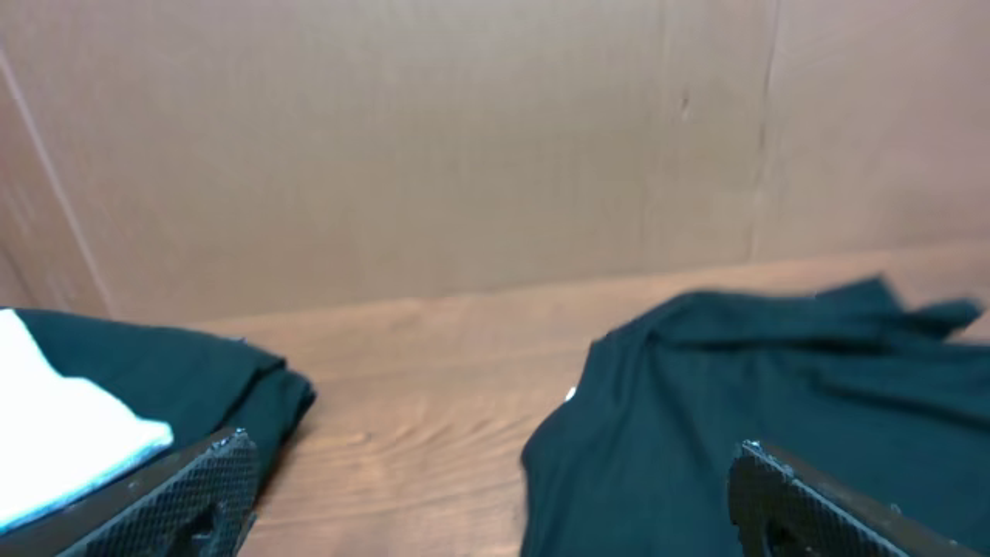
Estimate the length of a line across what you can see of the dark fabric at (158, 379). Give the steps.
Actual span ≈ 21.3 cm
Endpoints: (35, 340), (298, 423)
Apparent span = √((298 - 35)² + (423 - 340)²) = 276 px
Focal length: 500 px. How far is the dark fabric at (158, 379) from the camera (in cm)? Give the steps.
Distance = focal length × actual span / apparent span = 500 × 21.3 / 276 = 38.6 cm
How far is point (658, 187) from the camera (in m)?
0.61
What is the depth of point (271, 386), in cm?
37.2
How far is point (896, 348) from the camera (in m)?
0.43
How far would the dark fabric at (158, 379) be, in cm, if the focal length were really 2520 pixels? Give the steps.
Distance = focal length × actual span / apparent span = 2520 × 21.3 / 276 = 194.5 cm
